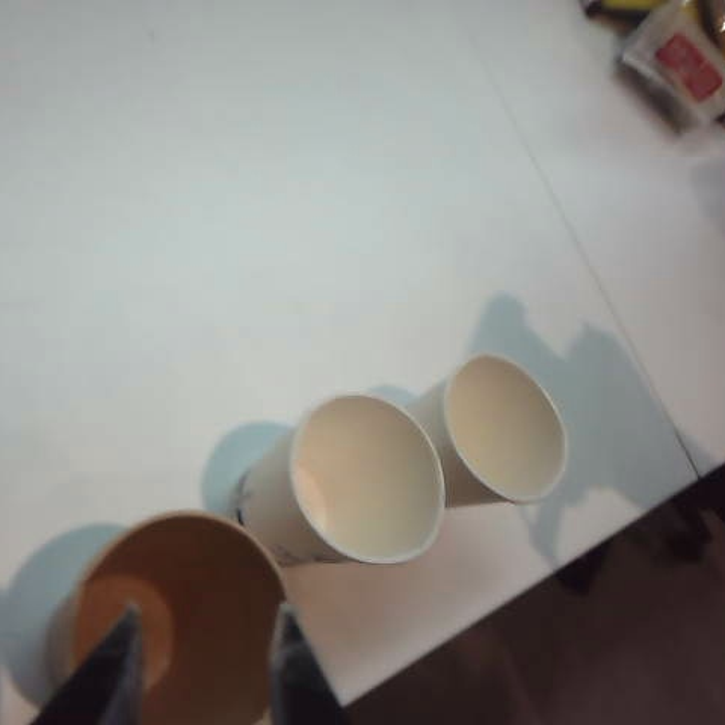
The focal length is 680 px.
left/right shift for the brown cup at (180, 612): left 3.3 cm
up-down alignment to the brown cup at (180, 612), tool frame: down 15.9 cm
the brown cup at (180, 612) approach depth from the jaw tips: 14.3 cm
